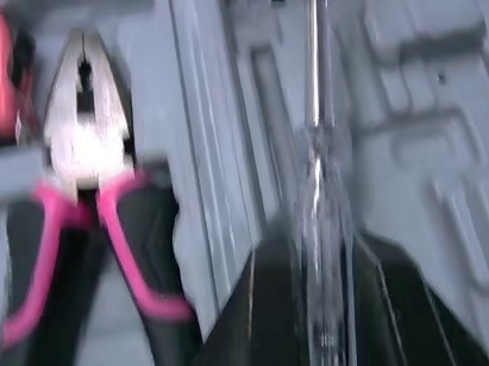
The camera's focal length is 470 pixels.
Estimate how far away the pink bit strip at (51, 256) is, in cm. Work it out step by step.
Physical size ≈ 3.7 cm
Edge pixels: (35, 327), (65, 197)
Size in pixels = √((65 - 35)² + (327 - 197)²) = 133 px
Distance = focal length · physical size / size in pixels = 470 · 3.7 / 133 = 13.1 cm
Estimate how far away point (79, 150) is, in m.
0.142
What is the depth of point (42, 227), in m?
0.130
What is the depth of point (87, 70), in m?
0.154
